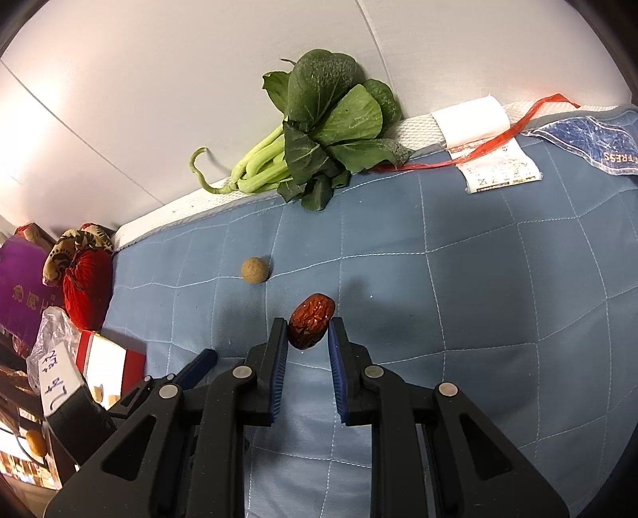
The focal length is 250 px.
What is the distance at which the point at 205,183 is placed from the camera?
0.273 metres

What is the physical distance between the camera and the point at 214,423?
2.07 inches

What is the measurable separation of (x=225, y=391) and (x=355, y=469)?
114mm

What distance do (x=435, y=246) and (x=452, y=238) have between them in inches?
0.54

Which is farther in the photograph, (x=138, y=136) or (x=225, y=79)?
(x=138, y=136)

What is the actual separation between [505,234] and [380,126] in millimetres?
122

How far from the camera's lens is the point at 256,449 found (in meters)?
0.147

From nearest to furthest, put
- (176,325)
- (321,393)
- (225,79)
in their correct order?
(321,393)
(225,79)
(176,325)

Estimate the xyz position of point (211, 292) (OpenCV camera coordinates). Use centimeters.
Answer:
(-9.5, 3.1, 23.2)

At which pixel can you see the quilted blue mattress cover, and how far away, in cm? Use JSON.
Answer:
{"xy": [498, 287], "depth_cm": 11.6}

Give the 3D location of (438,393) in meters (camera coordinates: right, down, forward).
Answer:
(0.043, 0.043, 0.063)

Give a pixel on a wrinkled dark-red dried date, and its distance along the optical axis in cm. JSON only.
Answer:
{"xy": [311, 326], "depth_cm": 12.0}

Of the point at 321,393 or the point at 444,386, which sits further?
the point at 321,393

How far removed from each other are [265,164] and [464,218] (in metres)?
0.190

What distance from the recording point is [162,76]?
167 mm

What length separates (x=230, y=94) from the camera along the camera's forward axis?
0.198 metres

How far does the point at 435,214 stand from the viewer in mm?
156

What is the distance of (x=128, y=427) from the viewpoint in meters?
0.045

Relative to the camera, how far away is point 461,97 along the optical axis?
162 millimetres
